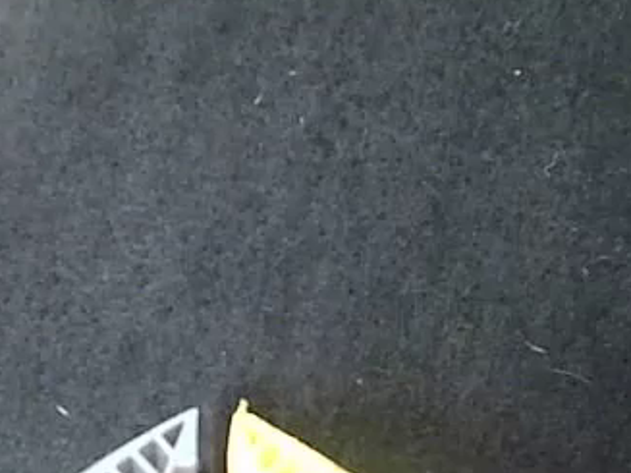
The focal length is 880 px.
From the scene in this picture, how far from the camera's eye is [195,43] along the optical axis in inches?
5.55

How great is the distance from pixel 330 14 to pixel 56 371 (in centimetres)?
7.1

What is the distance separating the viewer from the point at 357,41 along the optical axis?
0.141m

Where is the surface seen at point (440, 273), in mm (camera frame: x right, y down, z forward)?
(19, 6, 136)

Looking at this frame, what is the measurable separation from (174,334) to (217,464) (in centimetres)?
2.1

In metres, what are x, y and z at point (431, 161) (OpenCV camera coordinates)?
(0.018, -0.012, 0.138)

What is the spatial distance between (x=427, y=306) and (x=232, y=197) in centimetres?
3.4

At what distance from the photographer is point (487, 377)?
5.25 inches

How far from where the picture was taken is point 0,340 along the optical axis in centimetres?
13.3

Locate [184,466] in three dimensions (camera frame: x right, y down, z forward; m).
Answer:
(-0.017, 0.030, 0.111)

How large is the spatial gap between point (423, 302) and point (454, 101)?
1.24 inches

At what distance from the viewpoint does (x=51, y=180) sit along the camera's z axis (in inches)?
5.41

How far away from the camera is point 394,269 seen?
0.136 meters

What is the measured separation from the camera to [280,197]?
13.7 centimetres

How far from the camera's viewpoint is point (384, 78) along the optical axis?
0.140m

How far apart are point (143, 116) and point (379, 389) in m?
0.056

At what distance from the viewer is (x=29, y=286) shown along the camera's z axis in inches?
5.31
